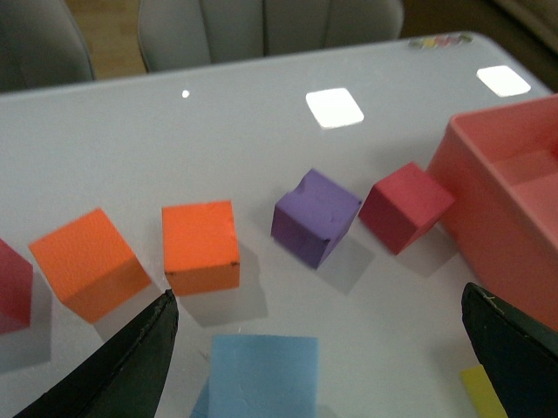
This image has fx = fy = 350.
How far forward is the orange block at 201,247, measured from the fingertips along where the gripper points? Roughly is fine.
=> 15 cm
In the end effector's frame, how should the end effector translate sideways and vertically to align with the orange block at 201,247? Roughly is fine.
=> 7 cm to the left and 9 cm down
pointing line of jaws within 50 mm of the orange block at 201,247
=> no
